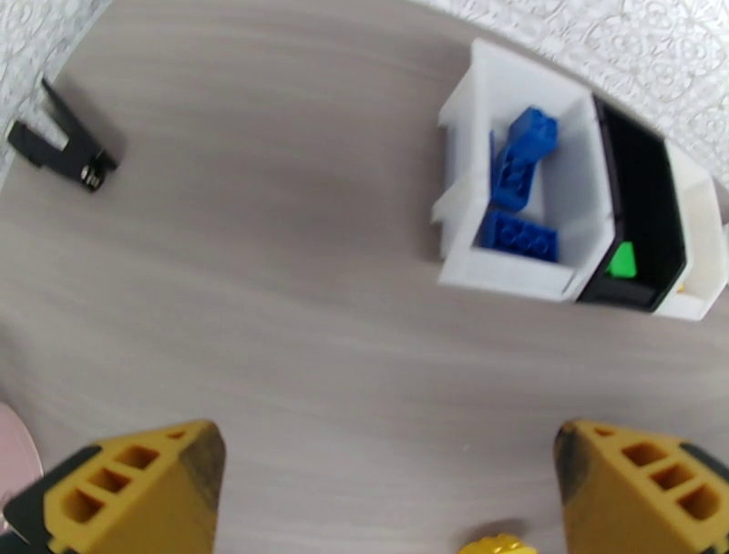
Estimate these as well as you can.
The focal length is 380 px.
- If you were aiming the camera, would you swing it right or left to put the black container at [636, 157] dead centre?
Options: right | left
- right
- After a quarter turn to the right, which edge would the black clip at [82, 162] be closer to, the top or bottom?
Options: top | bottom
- top
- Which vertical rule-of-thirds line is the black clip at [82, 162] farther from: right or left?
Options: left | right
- right
